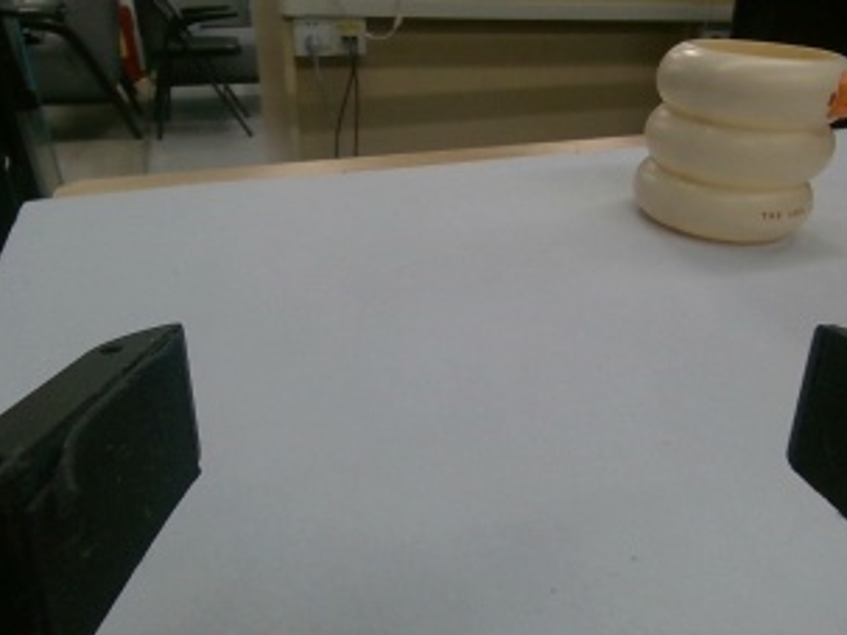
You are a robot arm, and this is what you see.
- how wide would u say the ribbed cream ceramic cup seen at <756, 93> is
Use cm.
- 9.6 centimeters
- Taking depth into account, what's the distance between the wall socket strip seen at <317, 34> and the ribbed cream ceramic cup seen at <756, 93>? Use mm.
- 1362 millimeters
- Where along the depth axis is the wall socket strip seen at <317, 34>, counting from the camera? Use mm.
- 1452 millimeters
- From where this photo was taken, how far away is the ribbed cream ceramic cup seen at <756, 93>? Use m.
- 0.308 meters
